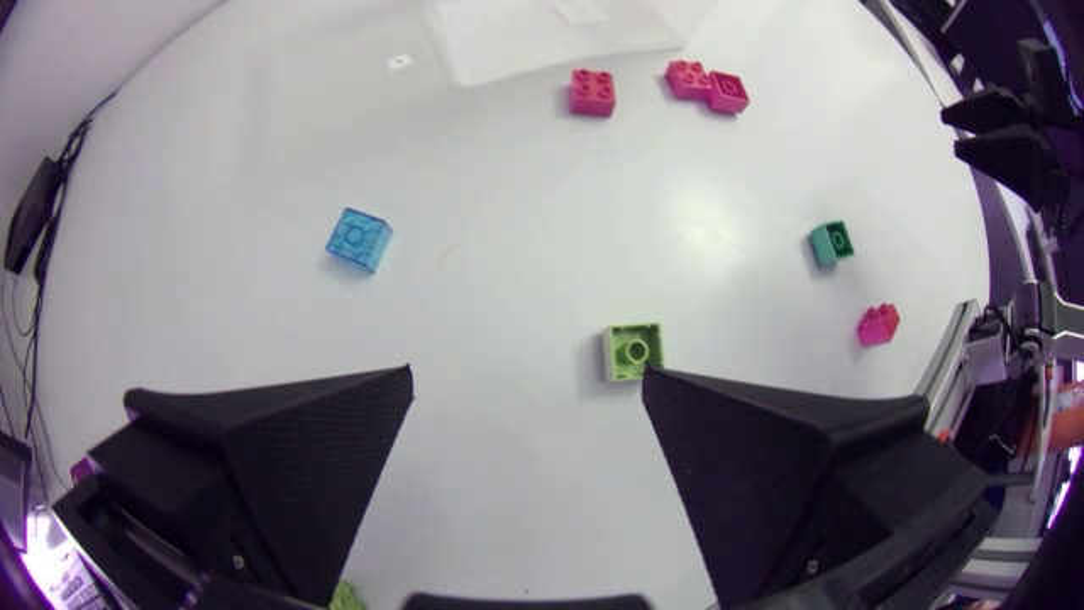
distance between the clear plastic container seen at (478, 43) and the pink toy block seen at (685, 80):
18.0 cm
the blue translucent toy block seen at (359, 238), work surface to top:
1.9 cm
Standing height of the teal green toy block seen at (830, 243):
2.3 cm
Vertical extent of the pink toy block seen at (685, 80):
2.2 cm
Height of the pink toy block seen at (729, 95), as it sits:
2.2 cm
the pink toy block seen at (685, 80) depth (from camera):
26.8 cm
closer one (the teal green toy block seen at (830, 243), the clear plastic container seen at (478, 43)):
the teal green toy block
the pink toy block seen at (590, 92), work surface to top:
2.2 cm
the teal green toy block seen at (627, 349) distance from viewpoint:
20.8 cm
